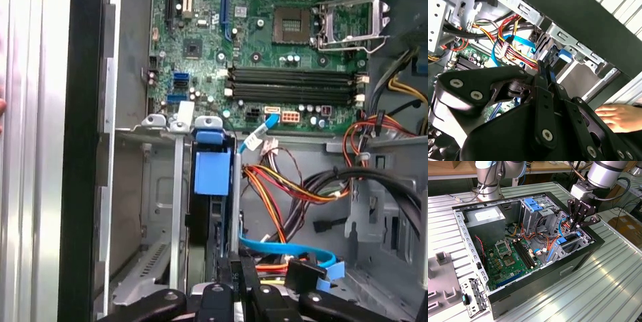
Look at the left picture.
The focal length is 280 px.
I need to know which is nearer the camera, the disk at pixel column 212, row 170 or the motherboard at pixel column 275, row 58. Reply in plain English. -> It's the disk.
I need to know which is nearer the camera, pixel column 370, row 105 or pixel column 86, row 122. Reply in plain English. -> It's pixel column 86, row 122.
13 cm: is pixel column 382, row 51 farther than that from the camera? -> Yes
